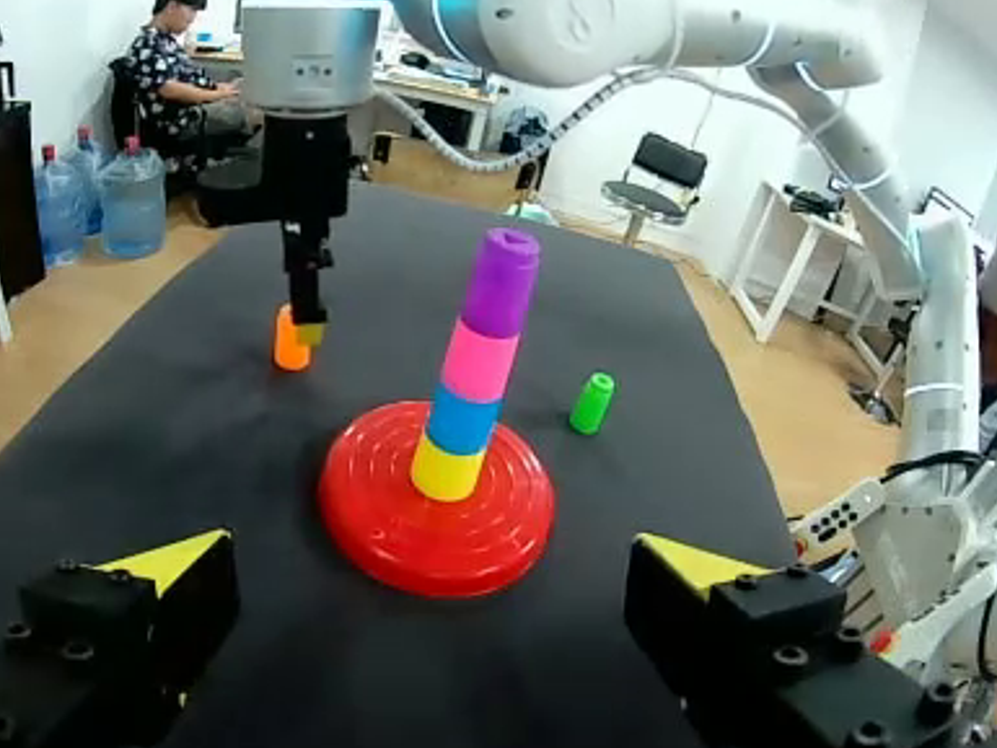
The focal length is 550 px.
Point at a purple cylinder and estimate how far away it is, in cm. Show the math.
Location: (511, 254)
Edge pixels: (488, 334), (515, 231)
Size in pixels = √((515 − 488)² + (334 − 231)²) = 106 px
True size ≈ 5.7 cm
Distance from the camera = focal length × true size ÷ size in pixels = 550 × 5.7 ÷ 106 = 29.6 cm
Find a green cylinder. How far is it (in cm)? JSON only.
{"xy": [591, 407], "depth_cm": 47.5}
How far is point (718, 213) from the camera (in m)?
2.68
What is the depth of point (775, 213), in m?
2.35
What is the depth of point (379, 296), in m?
0.64
